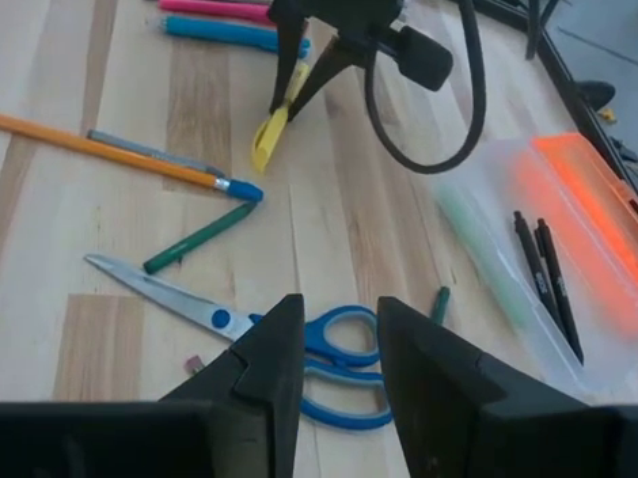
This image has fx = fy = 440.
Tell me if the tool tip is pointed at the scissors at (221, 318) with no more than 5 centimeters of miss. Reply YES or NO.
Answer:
NO
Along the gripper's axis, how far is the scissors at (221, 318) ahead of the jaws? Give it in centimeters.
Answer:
Depth-wise, along the approach, the scissors at (221, 318) lie in front of the fingers by 12.2 centimeters.
